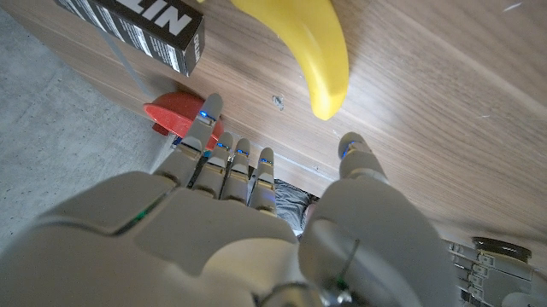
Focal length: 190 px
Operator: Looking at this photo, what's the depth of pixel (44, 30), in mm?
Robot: Estimated at 342 mm.
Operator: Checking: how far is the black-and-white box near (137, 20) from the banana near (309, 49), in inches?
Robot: 5.8 in or so.
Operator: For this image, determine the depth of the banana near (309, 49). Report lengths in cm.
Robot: The camera is 13.1 cm from the banana near (309, 49).
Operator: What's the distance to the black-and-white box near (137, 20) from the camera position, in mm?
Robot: Depth: 160 mm.
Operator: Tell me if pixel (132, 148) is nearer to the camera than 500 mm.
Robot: no
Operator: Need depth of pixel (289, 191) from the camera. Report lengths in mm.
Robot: Depth: 1738 mm.
